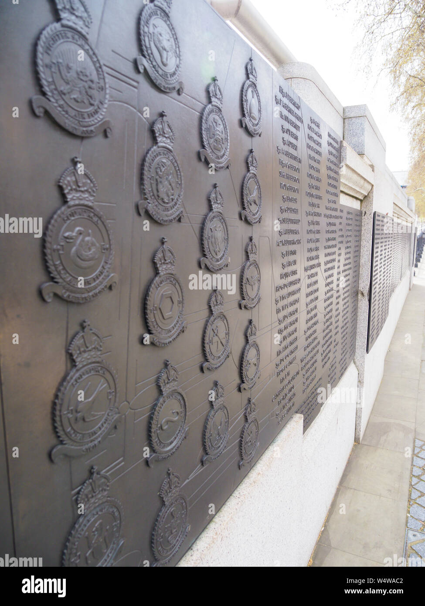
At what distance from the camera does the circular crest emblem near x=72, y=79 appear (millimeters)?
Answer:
657
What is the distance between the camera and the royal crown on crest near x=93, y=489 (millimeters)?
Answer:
727
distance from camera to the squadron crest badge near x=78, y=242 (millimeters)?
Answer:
677
